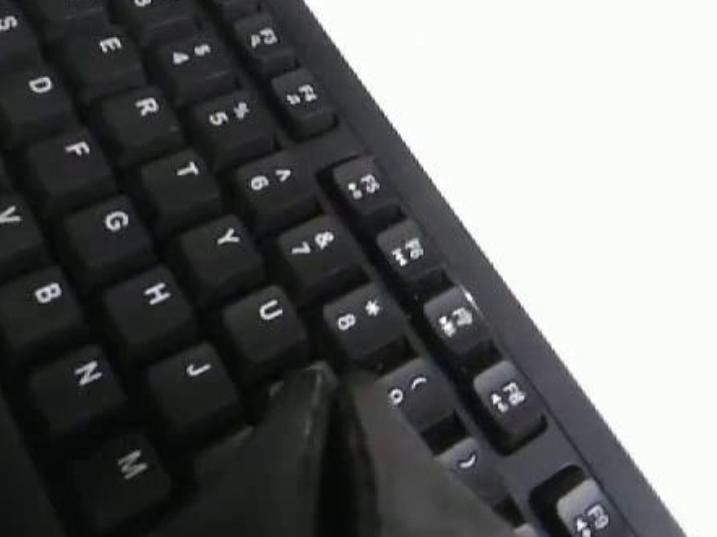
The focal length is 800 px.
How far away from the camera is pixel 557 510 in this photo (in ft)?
0.545

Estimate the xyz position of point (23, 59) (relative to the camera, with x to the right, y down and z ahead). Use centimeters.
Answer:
(-7.7, -4.8, 18.1)

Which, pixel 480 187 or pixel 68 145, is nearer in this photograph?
pixel 68 145

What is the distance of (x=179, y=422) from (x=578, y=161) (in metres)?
0.149

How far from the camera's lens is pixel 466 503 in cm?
8.0

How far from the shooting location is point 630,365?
21.7 cm

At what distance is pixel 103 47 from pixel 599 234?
0.473 feet

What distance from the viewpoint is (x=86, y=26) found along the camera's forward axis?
19.0 cm

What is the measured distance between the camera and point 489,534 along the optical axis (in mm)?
74

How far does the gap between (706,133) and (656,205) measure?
40 mm

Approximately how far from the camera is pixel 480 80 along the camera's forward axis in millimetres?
247

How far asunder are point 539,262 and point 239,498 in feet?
0.521

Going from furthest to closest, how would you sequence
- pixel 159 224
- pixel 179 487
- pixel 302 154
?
pixel 302 154, pixel 159 224, pixel 179 487

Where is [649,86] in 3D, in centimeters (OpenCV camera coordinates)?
(9.6, -6.0, 26.8)

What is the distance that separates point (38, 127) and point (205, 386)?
70 millimetres

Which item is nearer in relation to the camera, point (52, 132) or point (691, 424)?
point (52, 132)

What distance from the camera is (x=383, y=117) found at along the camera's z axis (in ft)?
0.667

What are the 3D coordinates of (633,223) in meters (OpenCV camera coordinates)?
(0.080, -0.013, 0.239)

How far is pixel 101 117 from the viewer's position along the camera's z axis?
0.587ft

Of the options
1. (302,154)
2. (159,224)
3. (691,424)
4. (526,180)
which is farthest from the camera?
(526,180)

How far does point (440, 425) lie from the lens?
168 mm

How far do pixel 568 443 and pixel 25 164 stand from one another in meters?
0.131

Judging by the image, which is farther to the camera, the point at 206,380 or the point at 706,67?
the point at 706,67
